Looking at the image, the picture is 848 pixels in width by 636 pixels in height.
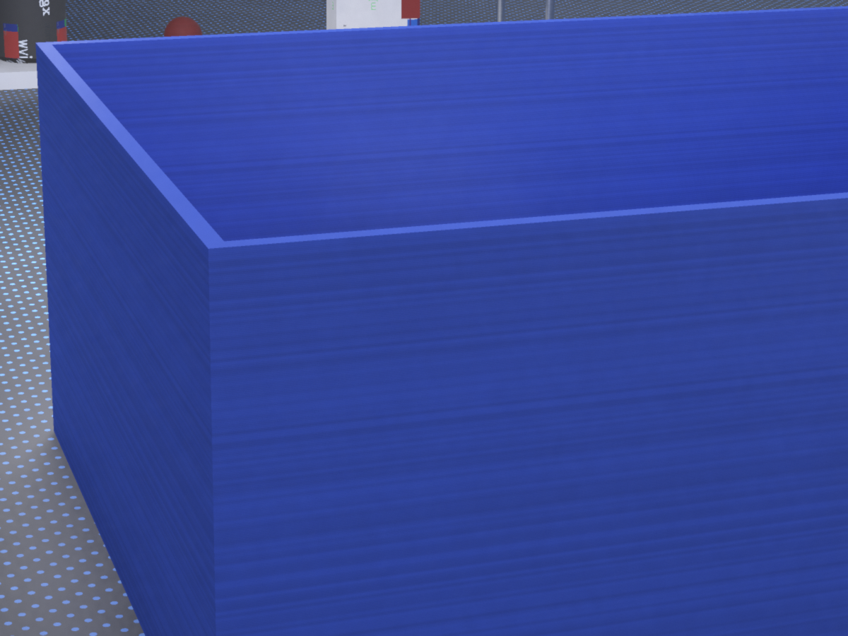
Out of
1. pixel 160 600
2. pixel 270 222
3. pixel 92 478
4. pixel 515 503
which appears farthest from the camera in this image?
pixel 270 222

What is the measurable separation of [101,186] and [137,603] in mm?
189

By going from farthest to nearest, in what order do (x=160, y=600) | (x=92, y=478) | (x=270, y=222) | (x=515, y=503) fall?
(x=270, y=222) > (x=92, y=478) > (x=160, y=600) > (x=515, y=503)

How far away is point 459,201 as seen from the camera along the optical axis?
1.15 m

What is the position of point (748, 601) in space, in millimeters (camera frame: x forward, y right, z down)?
(810, 132, 116)

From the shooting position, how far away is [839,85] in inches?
47.45

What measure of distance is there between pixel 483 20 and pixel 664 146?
1.25 m

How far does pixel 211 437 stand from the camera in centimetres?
71.1

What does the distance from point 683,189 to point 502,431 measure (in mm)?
477

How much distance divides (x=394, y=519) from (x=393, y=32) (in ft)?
1.40

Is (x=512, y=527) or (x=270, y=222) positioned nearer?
(x=512, y=527)

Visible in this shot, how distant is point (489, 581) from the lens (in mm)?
767

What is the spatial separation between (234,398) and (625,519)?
17.0 cm

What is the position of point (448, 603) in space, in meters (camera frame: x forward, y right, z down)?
(0.764, 0.009, 0.110)

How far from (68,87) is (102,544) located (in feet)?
0.73

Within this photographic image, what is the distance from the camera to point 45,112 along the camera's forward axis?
1034mm

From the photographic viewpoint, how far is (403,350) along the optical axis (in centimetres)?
72.4

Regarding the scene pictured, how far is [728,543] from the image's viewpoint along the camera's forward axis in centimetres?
79.8

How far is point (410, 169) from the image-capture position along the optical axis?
44.48 inches

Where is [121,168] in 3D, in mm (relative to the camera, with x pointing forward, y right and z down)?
(835, -127, -63)

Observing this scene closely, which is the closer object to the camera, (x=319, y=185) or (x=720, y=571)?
(x=720, y=571)

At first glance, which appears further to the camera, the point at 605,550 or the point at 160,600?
the point at 160,600

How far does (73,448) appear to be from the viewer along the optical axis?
1048 mm
